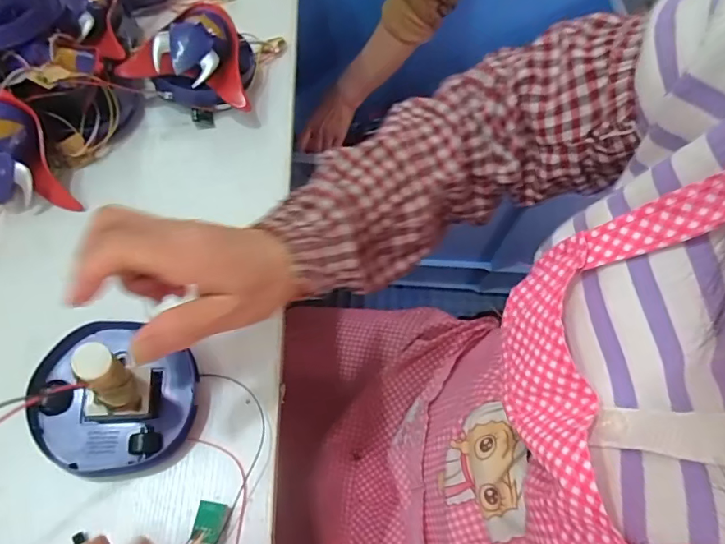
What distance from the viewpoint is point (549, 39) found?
1.083ft

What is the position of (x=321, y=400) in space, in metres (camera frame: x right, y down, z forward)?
(-0.049, 0.150, 0.543)

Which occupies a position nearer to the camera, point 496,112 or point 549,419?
point 549,419

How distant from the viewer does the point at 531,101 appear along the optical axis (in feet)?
1.07

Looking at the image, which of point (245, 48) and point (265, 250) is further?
point (245, 48)

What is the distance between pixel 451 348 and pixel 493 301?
34.2 cm

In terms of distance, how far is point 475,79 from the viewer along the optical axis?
35.5 cm

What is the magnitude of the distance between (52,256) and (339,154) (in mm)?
273

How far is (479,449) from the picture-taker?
34.2 cm

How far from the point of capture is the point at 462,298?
0.84m

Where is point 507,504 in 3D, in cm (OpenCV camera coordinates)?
(9.7, 15.9, 32.4)

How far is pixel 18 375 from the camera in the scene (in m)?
0.35

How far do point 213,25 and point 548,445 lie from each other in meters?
0.47

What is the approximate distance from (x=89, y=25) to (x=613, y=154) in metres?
0.49

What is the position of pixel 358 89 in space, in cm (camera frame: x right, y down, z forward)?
(-1.1, -30.4, 84.4)

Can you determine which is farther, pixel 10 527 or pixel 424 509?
pixel 424 509

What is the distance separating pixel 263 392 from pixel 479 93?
10.41 inches

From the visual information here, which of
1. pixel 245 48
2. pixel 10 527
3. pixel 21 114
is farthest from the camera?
pixel 245 48

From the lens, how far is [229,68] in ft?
1.58

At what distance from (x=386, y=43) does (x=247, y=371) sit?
0.65 metres

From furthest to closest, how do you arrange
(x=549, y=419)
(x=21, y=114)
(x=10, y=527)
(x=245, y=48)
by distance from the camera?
(x=245, y=48) > (x=21, y=114) > (x=10, y=527) > (x=549, y=419)

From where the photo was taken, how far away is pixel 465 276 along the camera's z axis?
2.712 feet

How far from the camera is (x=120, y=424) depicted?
0.31 metres
